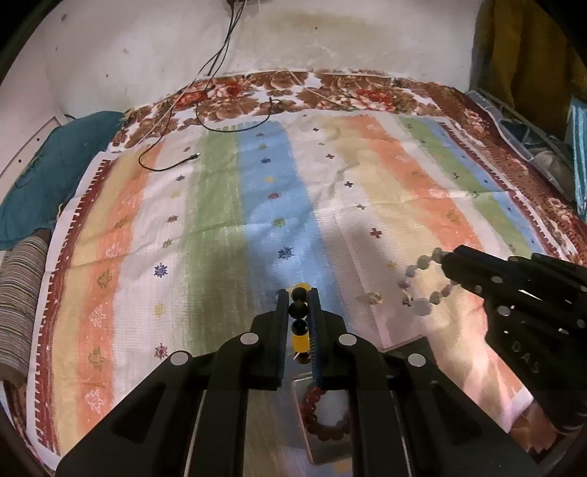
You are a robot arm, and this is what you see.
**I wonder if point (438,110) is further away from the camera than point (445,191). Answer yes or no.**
Yes.

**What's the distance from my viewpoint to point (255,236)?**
About 331mm.

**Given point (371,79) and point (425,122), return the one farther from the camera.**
Point (371,79).

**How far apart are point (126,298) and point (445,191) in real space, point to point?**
About 620mm.

